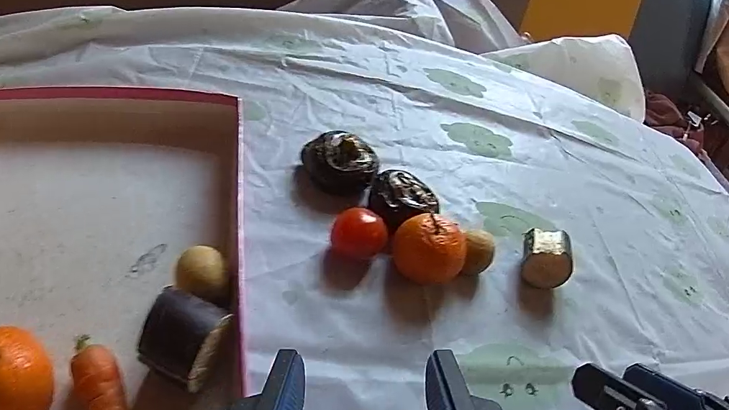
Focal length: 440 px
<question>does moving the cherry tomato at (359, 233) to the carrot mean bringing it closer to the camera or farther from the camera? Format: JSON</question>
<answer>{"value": "closer"}</answer>
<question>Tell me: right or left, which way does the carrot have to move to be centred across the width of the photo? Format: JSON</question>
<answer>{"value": "right"}</answer>
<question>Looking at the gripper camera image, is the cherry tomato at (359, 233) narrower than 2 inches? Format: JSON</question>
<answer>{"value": true}</answer>
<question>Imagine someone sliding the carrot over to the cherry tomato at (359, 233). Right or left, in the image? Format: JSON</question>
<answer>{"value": "right"}</answer>
